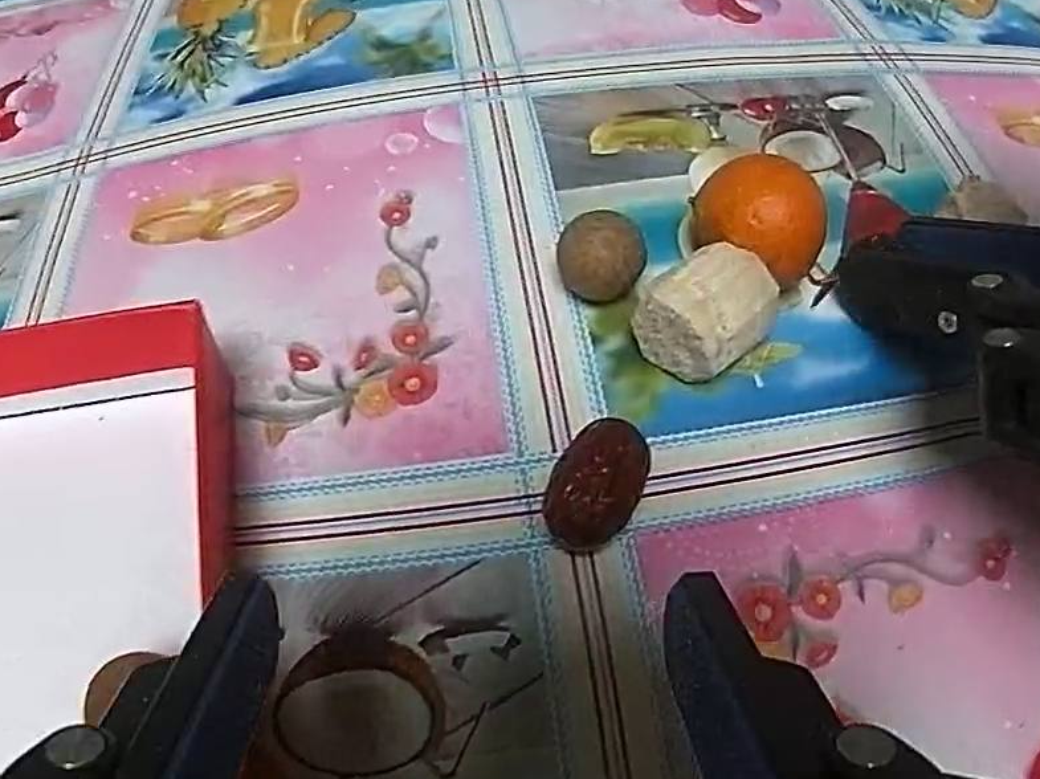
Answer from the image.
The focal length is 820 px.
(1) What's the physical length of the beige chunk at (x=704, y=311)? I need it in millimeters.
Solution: 34 mm
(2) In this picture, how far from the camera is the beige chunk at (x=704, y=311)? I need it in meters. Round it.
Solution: 0.17 m
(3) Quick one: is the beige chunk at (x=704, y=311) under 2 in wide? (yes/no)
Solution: Yes
